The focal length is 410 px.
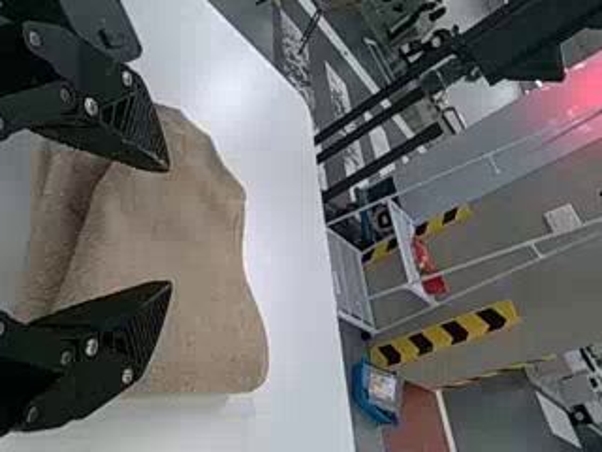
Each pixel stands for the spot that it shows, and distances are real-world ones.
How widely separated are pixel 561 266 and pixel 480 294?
0.378m

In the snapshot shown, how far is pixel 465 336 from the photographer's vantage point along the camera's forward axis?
1.983 m

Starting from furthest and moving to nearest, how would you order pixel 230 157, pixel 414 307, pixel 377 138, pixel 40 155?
pixel 377 138 → pixel 414 307 → pixel 230 157 → pixel 40 155

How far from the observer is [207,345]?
309 millimetres

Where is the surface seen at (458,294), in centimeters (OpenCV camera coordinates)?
(77.0, 33.7, 197.6)

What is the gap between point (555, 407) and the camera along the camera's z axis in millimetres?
6081

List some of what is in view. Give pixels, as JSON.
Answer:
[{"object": "towel", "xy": [192, 217]}]

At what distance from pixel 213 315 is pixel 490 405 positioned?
404.0 cm

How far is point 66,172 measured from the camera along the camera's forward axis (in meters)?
0.298

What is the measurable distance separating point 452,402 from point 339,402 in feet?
9.650

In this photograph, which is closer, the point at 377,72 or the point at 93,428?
the point at 93,428

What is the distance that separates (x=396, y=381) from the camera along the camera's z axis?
2010 millimetres

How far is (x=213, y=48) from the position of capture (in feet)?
1.992

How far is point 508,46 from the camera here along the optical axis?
68.27 inches

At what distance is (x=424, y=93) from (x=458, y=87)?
845.9 cm

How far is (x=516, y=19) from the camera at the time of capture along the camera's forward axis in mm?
1698

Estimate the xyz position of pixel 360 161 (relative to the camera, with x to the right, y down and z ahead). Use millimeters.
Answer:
(542, -593, 3714)

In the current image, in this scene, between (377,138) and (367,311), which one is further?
(377,138)
